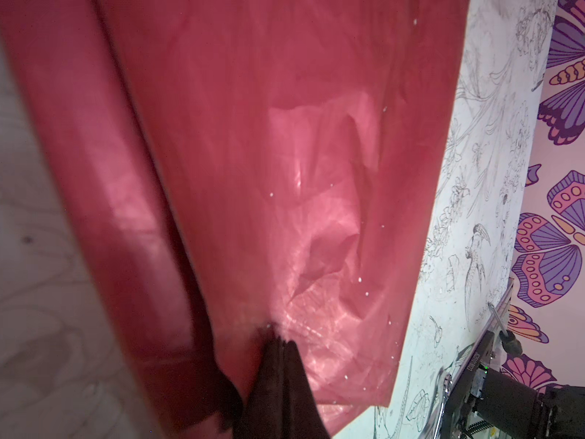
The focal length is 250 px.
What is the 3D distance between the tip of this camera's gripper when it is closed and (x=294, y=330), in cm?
1.1

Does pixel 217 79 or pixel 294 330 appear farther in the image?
pixel 294 330

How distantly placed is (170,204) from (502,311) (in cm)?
67.3

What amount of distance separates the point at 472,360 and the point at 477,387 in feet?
0.109

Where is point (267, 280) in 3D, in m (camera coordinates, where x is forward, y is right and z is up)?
(0.090, -0.010, -0.021)

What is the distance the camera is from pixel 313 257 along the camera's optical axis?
10.3 centimetres

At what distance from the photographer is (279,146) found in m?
0.079

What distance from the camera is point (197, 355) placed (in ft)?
0.251

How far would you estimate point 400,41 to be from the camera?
0.113 metres

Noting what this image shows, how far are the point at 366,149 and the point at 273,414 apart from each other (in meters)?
0.095

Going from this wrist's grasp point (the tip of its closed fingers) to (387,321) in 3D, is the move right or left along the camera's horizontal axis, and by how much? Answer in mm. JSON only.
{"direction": "right", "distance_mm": 62}

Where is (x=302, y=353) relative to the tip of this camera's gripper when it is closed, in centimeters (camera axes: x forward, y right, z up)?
(1.3, 0.9, -0.5)

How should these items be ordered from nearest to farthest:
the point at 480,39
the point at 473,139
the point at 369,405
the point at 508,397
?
the point at 369,405, the point at 480,39, the point at 473,139, the point at 508,397

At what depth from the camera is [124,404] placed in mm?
64

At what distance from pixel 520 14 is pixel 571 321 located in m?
0.552

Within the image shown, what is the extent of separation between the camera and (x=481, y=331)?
0.410 meters

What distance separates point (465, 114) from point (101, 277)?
0.837ft

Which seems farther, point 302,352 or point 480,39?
point 480,39

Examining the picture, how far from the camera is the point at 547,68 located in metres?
0.476

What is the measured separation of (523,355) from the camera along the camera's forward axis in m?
0.581

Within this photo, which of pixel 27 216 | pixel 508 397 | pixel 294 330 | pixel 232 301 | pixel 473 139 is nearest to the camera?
pixel 27 216

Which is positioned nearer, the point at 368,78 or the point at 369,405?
the point at 368,78

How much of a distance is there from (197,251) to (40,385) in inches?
1.64

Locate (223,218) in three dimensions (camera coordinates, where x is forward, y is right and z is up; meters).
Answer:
(0.073, -0.021, 0.000)

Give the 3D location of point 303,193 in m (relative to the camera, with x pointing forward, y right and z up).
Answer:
(0.091, 0.004, 0.009)

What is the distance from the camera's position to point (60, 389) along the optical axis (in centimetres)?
5.4

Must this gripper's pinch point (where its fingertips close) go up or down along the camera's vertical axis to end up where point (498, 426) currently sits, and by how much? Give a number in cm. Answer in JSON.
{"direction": "down", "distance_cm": 19.3}
